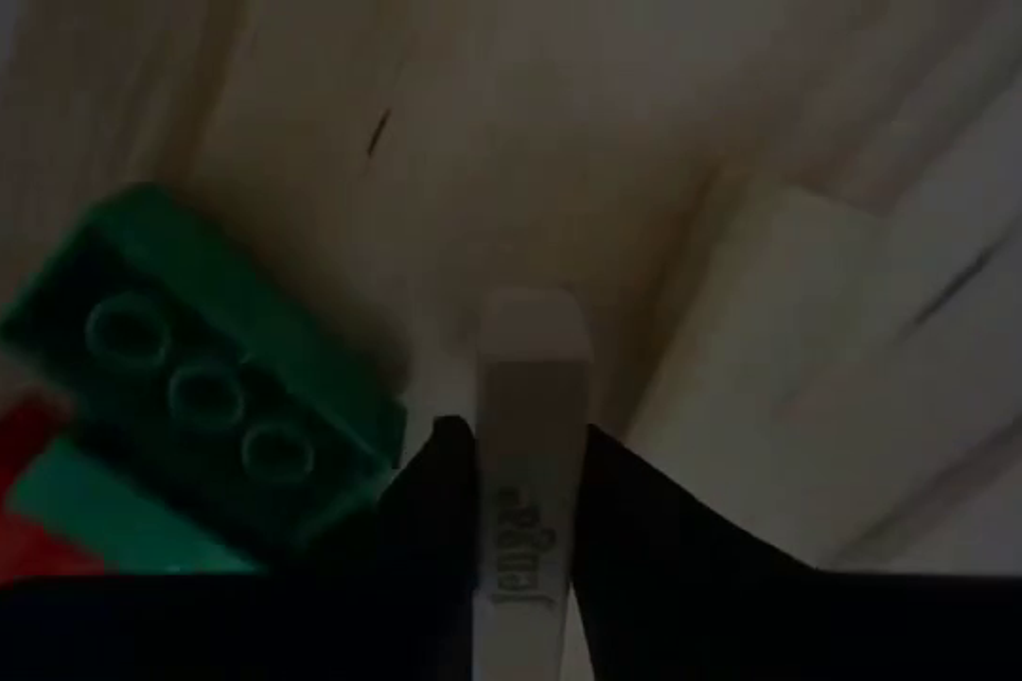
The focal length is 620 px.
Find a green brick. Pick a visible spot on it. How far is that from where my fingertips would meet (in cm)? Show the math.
Where the fingertips would meet: pixel (528, 454), depth ≈ 11.0 cm
Green brick: pixel (250, 415), depth ≈ 10.8 cm
Forward = object depth - fingertip depth = 10.8 - 11.0 = -0.2 cm
Right of the fingertips ≈ -4.9 cm
Down from the fingertips ≈ -0.7 cm
Straight-line distance = √(forward² + right² + down²) = √((-0.2)² + (-4.9)² + (-0.7)²) = 5.0 cm
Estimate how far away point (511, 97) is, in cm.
10.4
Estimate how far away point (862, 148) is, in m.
0.106
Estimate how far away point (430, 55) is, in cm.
10.1
